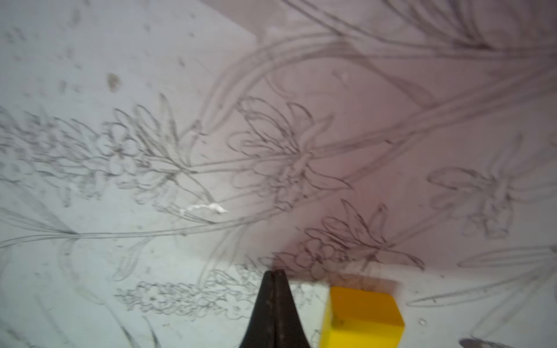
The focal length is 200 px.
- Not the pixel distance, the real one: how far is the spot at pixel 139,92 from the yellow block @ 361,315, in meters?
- 0.129 m
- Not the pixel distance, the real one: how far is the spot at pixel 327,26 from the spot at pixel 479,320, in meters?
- 0.143 m
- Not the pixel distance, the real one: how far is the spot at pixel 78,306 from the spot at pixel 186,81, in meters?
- 0.160 m
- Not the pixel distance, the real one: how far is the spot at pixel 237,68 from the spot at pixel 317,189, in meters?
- 0.053 m
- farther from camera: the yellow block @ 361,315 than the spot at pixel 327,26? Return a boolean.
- True
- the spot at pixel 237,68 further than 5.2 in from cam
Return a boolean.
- False
